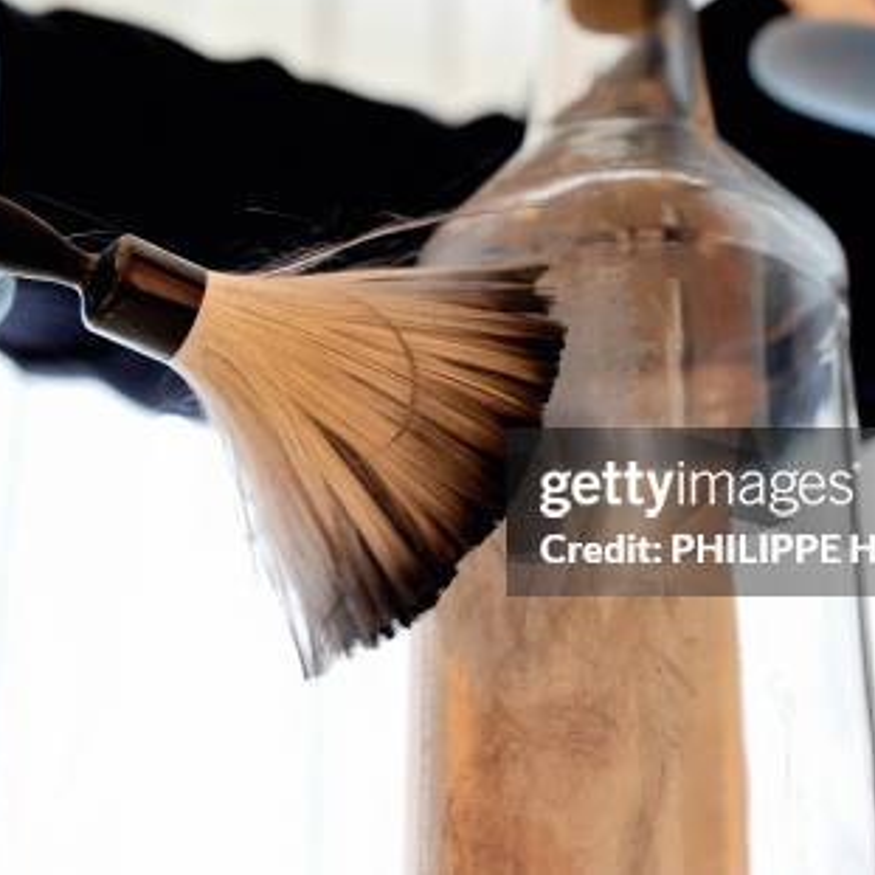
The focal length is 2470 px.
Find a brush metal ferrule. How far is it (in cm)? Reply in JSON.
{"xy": [144, 296], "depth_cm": 44.8}
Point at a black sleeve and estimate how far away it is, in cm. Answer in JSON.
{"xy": [392, 158], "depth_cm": 71.9}
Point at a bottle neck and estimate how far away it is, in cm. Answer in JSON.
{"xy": [617, 21], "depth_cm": 55.7}
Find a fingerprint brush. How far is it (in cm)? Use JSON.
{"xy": [260, 364], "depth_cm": 47.1}
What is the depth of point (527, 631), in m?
0.483
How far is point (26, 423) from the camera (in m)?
0.860
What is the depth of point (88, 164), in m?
0.658
